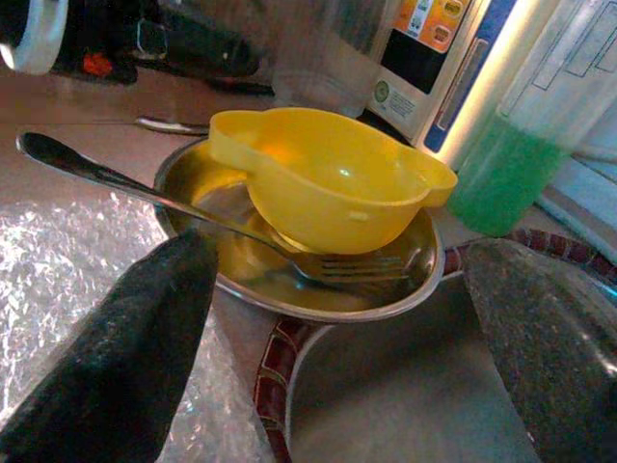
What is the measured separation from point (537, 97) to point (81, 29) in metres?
0.259

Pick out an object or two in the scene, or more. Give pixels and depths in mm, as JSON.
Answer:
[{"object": "fork", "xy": [175, 203], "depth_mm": 183}]

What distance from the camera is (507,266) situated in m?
0.082

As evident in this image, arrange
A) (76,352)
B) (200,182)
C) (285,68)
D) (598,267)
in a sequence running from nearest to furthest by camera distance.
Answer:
(76,352), (200,182), (598,267), (285,68)

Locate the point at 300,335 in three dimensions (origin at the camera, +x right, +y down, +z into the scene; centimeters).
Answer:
(-0.2, 5.5, 19.5)

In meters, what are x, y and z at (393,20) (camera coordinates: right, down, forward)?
(0.076, -0.175, 0.331)

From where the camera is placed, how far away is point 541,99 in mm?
248

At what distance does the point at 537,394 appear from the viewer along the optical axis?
7.2cm

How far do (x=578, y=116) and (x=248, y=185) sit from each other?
21.3 cm

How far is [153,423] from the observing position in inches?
2.61

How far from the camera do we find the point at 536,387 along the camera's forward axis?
0.072m

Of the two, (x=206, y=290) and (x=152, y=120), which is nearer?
(x=206, y=290)

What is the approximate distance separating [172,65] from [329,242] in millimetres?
120

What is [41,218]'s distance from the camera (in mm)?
183

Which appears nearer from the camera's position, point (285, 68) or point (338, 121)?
point (338, 121)

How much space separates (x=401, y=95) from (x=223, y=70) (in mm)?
187

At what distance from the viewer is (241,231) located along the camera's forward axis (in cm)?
20.2

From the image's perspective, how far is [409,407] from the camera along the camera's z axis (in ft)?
1.094
